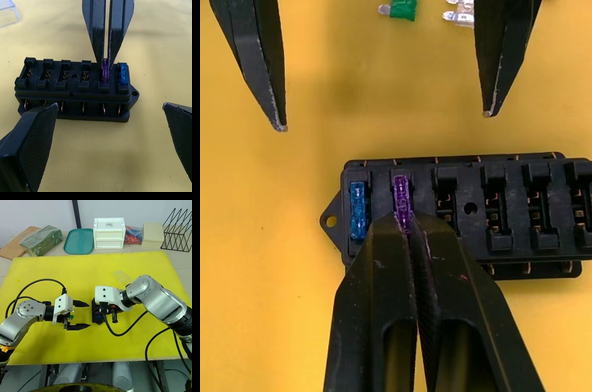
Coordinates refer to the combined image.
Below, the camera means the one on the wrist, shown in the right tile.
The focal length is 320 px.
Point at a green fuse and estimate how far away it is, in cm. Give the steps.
Position in the image: (402, 10)
Edge pixels: (378, 10), (415, 10)
Size in pixels = 415 - 378 = 37 px
True size ≈ 1.8 cm
Distance from the camera = focal length * true size / size in pixels = 320 * 1.8 / 37 = 15.6 cm
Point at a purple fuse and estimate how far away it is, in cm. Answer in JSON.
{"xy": [400, 196], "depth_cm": 11.0}
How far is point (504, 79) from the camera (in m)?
0.10
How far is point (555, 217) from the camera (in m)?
0.11
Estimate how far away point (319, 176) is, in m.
0.14
